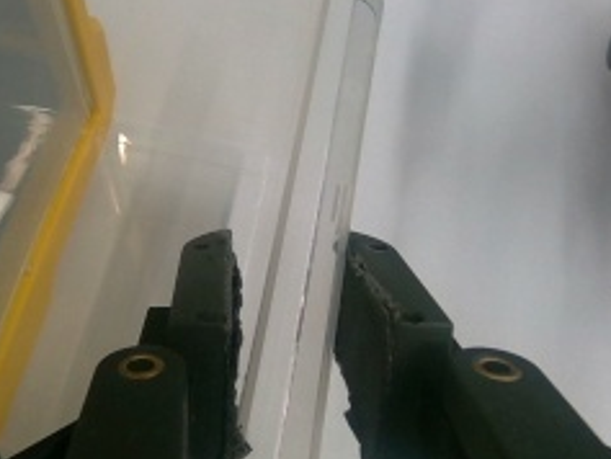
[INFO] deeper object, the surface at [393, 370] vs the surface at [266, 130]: the surface at [266, 130]
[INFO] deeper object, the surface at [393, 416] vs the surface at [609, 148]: the surface at [609, 148]
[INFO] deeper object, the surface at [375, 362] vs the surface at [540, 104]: the surface at [540, 104]
